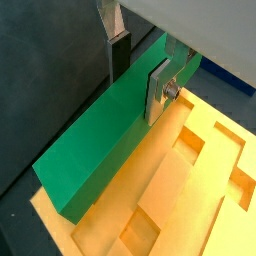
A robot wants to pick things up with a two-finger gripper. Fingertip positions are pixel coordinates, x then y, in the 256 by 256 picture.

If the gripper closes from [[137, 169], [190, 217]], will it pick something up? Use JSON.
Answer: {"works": true}

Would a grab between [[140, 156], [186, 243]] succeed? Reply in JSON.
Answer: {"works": true}

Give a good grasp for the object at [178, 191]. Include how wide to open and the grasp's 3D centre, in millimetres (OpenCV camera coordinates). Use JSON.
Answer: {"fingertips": [[147, 168], [186, 207]], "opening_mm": 56, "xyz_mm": [49, 53, 189]}

